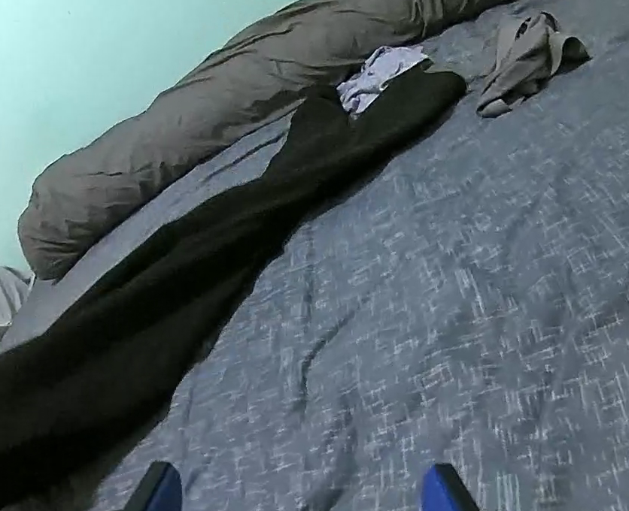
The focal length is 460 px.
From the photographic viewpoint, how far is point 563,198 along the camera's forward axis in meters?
0.302

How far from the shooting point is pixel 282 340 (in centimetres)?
36.0

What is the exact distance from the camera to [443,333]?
0.900 ft

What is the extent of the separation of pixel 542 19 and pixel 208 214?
479mm

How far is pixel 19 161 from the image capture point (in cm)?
132.0

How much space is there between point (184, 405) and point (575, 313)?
1.018ft

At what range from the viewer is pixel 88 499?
1.137ft

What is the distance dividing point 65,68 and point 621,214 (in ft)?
4.627

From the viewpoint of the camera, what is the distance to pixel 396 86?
60.7 cm

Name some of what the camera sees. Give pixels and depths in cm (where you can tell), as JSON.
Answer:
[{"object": "light blue cloth", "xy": [382, 74]}, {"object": "garment", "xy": [153, 303], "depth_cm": 41.2}, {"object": "grey cloth", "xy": [525, 52], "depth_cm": 45.1}]

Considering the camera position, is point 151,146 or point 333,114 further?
point 151,146

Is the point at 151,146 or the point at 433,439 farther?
the point at 151,146

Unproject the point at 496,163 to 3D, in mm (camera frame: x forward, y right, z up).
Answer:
(382, 158, 87)

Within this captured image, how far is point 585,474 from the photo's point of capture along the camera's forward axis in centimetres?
15.8

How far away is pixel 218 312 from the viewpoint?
0.436 m

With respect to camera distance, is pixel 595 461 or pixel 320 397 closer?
pixel 595 461

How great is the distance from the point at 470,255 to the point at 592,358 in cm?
12.7

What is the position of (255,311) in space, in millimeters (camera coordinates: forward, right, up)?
(419, -54, -51)
